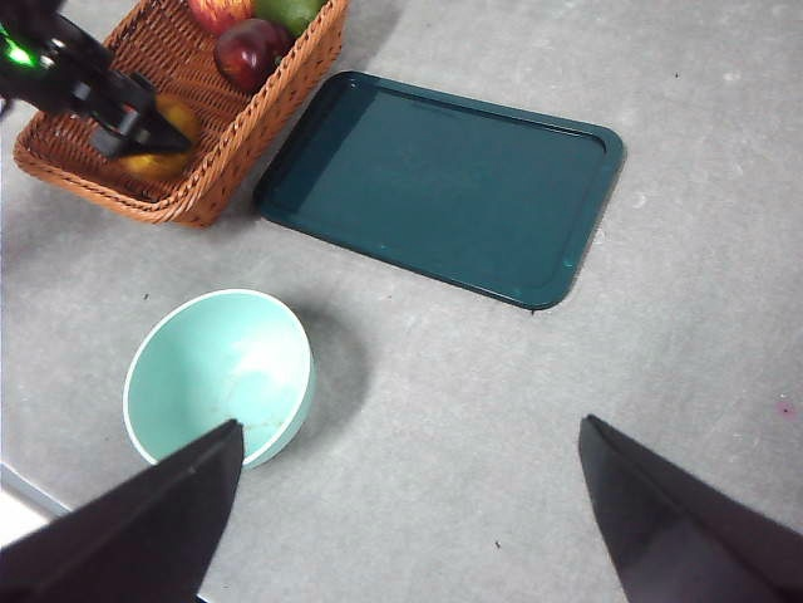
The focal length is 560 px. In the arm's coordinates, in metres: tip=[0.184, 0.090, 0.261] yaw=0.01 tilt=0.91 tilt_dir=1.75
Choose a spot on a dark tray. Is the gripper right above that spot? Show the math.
Dark tray: at (439, 182)
Spot straight below the gripper: (499, 555)
Gap right in the image ≈ -0.026 m
Gap up in the image ≈ 0.267 m
Image right, in the arm's axes = (cos(yaw), sin(yaw)) = (cos(0.01), sin(0.01)) = (1.000, 0.010)
Image up, in the arm's axes = (-sin(yaw), cos(yaw)) = (-0.010, 1.000)
Move = gap right × image right + gap up × image up = -0.026 × (1.000, 0.010) + 0.267 × (-0.010, 1.000) = (-0.029, 0.267) m
Target = tip + move = (0.184, 0.090) + (-0.029, 0.267) = (0.155, 0.357) m
Distance to move = √((-0.029)² + 0.267²) = 0.269 m
Lined up (within 0.02 m)? 0.269 ≥ 0.02, so no
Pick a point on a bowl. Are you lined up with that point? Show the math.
Bowl: at (220, 372)
Spot straight below the gripper: (499, 555)
Gap right in the image ≈ -0.190 m
Gap up in the image ≈ 0.122 m
Image right, in the arm's axes = (cos(yaw), sin(yaw)) = (cos(0.01), sin(0.01)) = (1.000, 0.010)
Image up, in the arm's axes = (-sin(yaw), cos(yaw)) = (-0.010, 1.000)
Move = gap right × image right + gap up × image up = -0.190 × (1.000, 0.010) + 0.122 × (-0.010, 1.000) = (-0.191, 0.120) m
Target = tip + move = (0.184, 0.090) + (-0.191, 0.120) = (-0.007, 0.210) m
Distance to move = √((-0.191)² + 0.120²) = 0.226 m
Lined up (within 0.02 m)? 0.226 ≥ 0.02, so no
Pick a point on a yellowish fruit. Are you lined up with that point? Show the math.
Yellowish fruit: at (178, 116)
Spot straight below the gripper: (499, 555)
Gap right in the image ≈ -0.234 m
Gap up in the image ≈ 0.328 m
Image right, in the arm's axes = (cos(yaw), sin(yaw)) = (cos(0.01), sin(0.01)) = (1.000, 0.010)
Image up, in the arm's axes = (-sin(yaw), cos(yaw)) = (-0.010, 1.000)
Move = gap right × image right + gap up × image up = -0.234 × (1.000, 0.010) + 0.328 × (-0.010, 1.000) = (-0.237, 0.326) m
Target = tip + move = (0.184, 0.090) + (-0.237, 0.326) = (-0.053, 0.416) m
Distance to move = √((-0.237)² + 0.326²) = 0.403 m
Lined up (within 0.02 m)? 0.403 ≥ 0.02, so no
